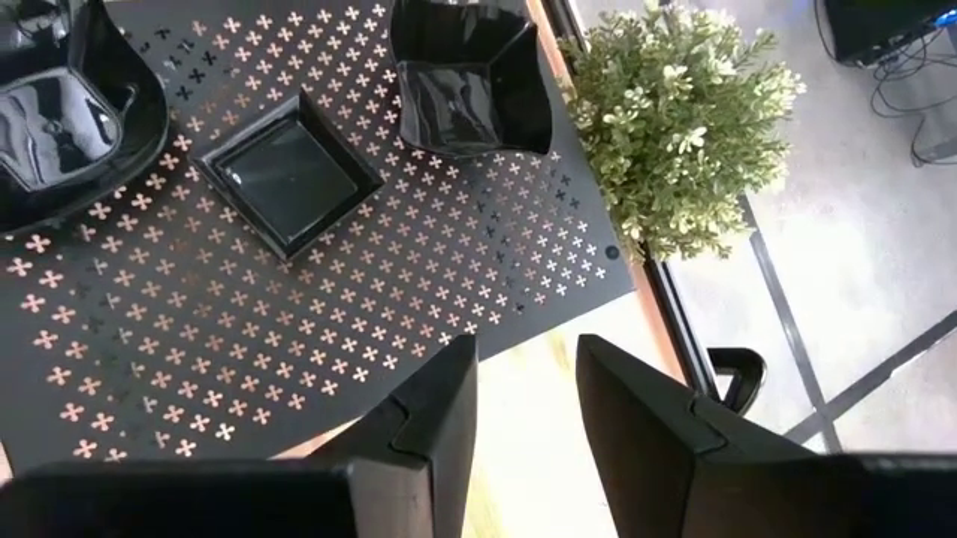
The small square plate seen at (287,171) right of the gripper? no
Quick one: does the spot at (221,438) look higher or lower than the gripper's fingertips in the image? lower
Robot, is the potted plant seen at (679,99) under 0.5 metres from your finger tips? yes
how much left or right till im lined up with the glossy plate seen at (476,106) 1.8 centimetres left
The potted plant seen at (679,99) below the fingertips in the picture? no
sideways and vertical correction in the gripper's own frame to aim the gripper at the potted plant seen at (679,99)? 11.2 centimetres right, 5.0 centimetres up
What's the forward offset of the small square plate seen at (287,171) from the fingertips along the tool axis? 14.1 centimetres
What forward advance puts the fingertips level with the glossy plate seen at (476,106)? 21.3 centimetres
